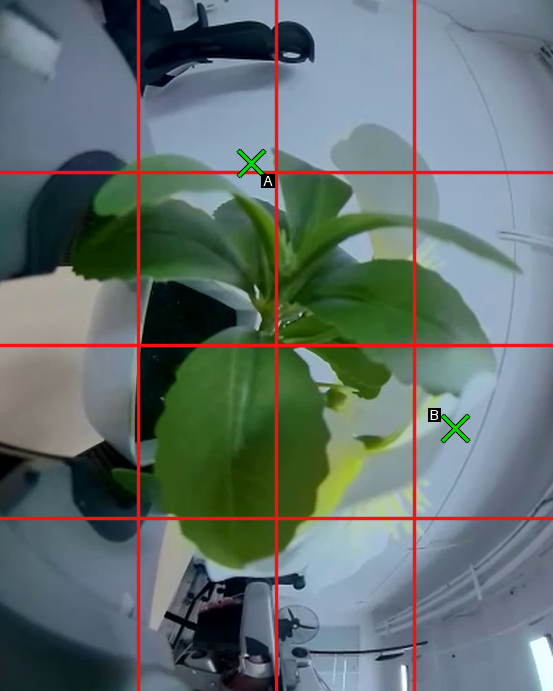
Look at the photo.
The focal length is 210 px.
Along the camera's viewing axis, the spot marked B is 35.4 in out.
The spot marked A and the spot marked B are 66.2 in apart.
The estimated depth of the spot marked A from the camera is 29.1 in.
